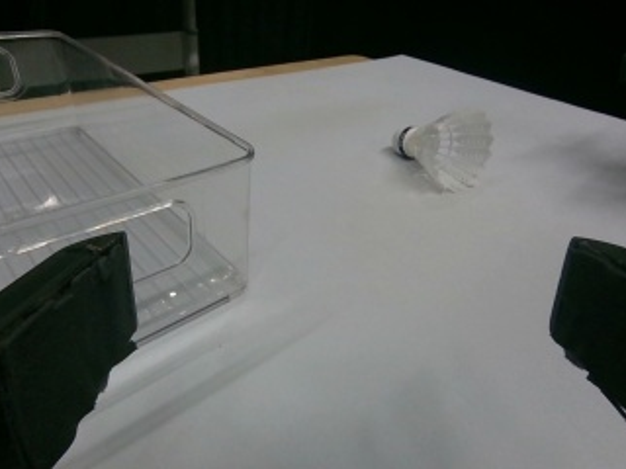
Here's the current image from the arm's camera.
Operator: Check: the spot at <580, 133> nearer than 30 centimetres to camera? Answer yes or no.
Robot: no
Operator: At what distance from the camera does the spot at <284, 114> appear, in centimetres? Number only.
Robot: 43.1
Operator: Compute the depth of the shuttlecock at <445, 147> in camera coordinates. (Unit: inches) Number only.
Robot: 13.1
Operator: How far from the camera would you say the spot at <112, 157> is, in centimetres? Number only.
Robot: 31.1
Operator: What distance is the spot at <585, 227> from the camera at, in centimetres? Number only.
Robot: 31.3
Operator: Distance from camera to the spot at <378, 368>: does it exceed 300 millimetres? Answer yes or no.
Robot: no
